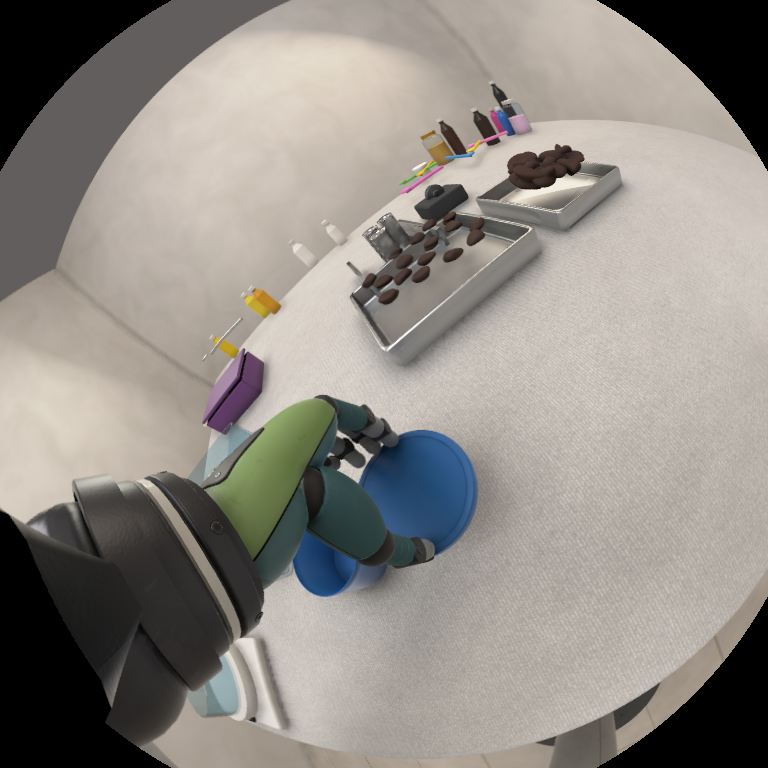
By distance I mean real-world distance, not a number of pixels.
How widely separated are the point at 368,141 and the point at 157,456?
2.711 meters

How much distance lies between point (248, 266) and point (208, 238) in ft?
1.354

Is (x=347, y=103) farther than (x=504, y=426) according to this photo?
Yes

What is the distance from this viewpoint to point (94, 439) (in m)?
0.885

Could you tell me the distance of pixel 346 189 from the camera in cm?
160.2

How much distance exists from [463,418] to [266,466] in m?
0.239

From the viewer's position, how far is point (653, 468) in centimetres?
13.1

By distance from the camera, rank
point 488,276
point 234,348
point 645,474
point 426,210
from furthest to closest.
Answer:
1. point 234,348
2. point 426,210
3. point 488,276
4. point 645,474

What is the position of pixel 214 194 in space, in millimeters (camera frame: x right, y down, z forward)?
(-1222, -1367, 1281)

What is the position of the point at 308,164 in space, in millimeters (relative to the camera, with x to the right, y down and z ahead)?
(-545, -1584, 1392)

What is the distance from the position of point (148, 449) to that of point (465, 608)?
1.996 metres

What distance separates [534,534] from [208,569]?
0.233m

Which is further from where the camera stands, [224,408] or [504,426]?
[224,408]

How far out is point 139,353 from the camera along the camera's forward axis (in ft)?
5.163

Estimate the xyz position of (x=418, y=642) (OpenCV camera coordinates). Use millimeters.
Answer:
(34, 251, 168)

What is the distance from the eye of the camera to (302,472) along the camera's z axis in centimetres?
8.9

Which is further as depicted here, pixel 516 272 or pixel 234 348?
pixel 234 348

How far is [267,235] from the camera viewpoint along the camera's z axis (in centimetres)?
163.4

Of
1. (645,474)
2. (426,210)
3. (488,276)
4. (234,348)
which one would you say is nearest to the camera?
(645,474)

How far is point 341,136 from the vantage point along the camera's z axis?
51.67 inches

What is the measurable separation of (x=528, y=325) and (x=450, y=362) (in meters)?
0.112

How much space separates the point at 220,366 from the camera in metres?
2.129

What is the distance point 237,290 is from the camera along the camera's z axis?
5.912ft
